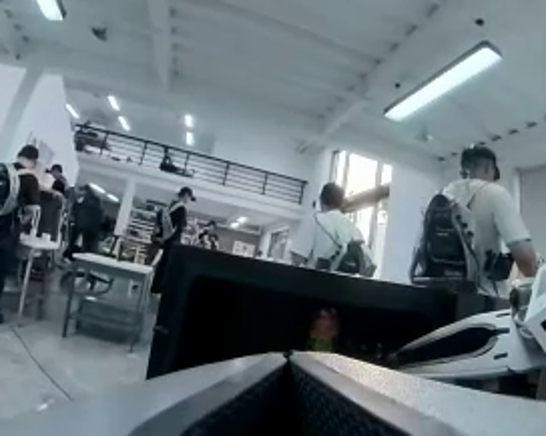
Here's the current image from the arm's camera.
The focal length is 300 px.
Q: is the spot at <27, 256> more distant from the lens than the fridge at <249, 314>
A: Yes B: No
A: A
Q: How far away from the viewer does the spot at <87, 322> sit?
A: 1.5 m B: 2.7 m
A: B
Q: Depth check: is the spot at <175, 41> in front of the spot at <39, 388> from the camera's point of view?
A: No B: Yes
A: A
